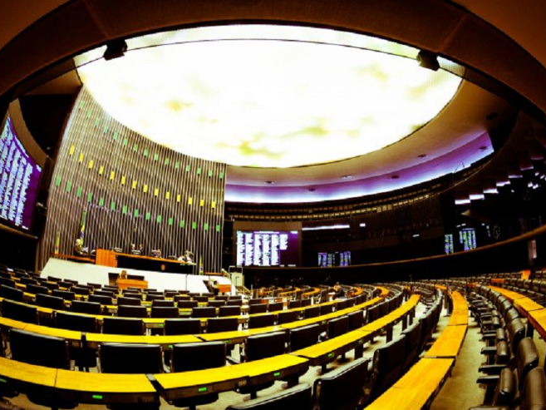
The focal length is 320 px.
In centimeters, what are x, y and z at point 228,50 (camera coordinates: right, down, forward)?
(-143, -493, 1038)

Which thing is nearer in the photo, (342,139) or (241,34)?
(241,34)

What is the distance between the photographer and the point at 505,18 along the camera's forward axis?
3576mm

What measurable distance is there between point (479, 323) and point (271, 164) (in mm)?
14782

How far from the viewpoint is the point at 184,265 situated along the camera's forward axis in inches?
537

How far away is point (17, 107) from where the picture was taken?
29.9 feet

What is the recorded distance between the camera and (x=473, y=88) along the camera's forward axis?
10.9 meters

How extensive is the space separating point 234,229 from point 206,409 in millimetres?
18402

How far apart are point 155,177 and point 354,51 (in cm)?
1097

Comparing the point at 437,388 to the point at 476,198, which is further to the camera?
the point at 476,198

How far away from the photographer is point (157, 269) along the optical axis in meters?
12.2

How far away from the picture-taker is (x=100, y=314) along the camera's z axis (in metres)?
4.71

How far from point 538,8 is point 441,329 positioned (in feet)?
16.1

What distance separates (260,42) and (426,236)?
13.7 meters

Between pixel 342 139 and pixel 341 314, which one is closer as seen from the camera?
pixel 341 314

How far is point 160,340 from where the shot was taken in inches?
125

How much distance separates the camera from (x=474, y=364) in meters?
3.53

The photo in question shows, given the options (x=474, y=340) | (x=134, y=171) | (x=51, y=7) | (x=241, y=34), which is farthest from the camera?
(x=134, y=171)

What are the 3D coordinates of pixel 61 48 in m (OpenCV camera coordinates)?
(-2.56, -1.89, 3.95)

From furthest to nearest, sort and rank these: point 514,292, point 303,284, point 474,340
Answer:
point 303,284, point 514,292, point 474,340

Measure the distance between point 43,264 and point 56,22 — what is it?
956cm

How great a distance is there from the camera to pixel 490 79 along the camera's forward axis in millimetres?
4857

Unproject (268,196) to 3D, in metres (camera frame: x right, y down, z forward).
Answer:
(-0.31, -0.62, 24.29)
